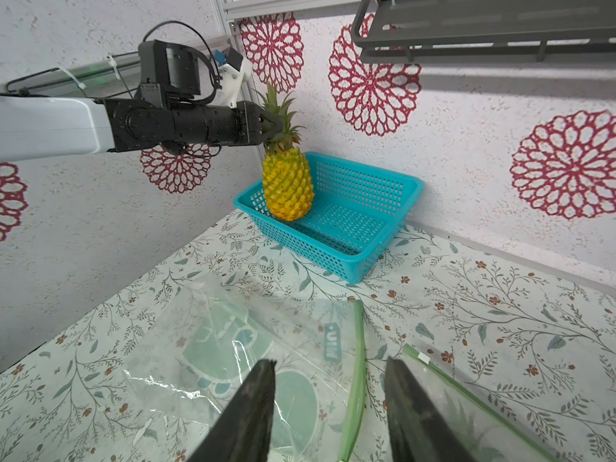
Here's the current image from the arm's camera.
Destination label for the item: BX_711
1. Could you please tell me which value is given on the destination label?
BX_711
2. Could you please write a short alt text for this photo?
A robot arm holds a pineapple at a turquoise basket, with clear bags lying nearby.
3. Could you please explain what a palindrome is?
A palindrome is a word or phrase that reads the same forwards and backwards, such as "level".
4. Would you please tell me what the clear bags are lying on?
A surface with a leafy pattern
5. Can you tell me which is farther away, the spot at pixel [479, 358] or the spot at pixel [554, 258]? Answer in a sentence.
The spot at pixel [554, 258] is deeper.
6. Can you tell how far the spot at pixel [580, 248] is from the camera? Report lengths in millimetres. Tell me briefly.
About 442 millimetres from the camera.
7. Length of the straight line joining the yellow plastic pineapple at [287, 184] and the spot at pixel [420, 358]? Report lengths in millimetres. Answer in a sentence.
I'd say 381 millimetres.
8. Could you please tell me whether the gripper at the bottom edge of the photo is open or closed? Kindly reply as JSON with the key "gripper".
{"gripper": "open"}
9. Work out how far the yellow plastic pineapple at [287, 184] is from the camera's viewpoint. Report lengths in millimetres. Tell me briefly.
Around 568 millimetres.
